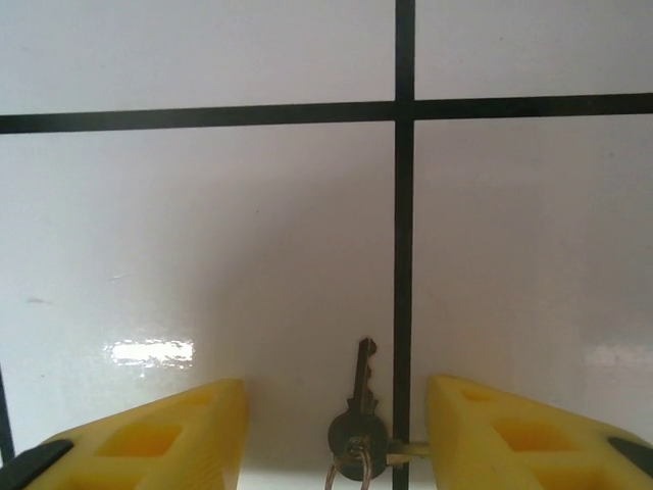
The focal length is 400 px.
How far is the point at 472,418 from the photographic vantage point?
69 mm

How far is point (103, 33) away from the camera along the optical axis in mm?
83

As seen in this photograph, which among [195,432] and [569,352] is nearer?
[195,432]

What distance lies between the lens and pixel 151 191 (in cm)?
8.8

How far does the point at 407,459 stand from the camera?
0.096 m

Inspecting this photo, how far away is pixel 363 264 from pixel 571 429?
47mm

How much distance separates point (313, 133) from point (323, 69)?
13 millimetres

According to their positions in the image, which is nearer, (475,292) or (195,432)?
(195,432)

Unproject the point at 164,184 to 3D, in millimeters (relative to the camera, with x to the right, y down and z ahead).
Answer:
(-35, -14, 88)

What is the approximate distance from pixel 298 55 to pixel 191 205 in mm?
39

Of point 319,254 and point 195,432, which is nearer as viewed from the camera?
point 195,432

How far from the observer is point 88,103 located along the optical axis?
0.086 meters

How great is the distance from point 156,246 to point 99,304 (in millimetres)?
20

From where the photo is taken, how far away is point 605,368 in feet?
0.293

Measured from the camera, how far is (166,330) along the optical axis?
0.094 metres

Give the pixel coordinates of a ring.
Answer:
[347, 472]

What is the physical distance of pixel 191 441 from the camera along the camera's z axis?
64mm

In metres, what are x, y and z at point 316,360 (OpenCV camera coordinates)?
(-0.002, 0.026, 0.093)

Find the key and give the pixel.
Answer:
[359,408]
